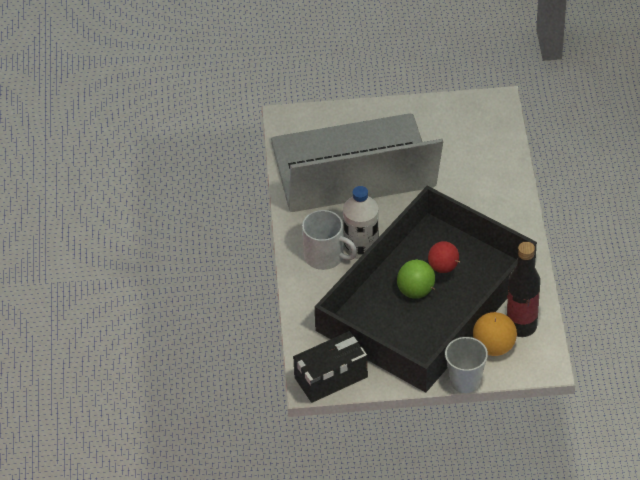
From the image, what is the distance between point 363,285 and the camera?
4.385m

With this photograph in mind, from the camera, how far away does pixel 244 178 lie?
5.609 metres

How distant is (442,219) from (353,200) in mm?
234

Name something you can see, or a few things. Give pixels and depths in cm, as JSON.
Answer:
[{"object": "mug", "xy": [325, 240], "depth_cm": 435.0}, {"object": "cup", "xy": [466, 363], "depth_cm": 423.0}]

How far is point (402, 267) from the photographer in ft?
14.206

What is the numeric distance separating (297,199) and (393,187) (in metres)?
0.200

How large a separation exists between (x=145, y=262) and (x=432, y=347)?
1333 mm

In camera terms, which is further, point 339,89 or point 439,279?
point 339,89

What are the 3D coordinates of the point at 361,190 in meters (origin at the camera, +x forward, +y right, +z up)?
(4.332, 0.081, 0.096)

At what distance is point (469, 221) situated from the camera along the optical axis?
4432 millimetres

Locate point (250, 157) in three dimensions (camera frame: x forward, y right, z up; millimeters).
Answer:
(5655, -176, 209)

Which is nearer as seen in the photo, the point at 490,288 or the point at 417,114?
the point at 490,288

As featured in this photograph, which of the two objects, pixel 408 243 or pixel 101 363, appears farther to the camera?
pixel 101 363

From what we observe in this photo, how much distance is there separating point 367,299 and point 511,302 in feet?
0.985

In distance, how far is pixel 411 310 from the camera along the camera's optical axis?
170.88 inches

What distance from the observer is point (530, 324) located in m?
4.269

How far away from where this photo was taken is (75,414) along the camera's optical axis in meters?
5.146

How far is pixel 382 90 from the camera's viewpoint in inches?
228.16
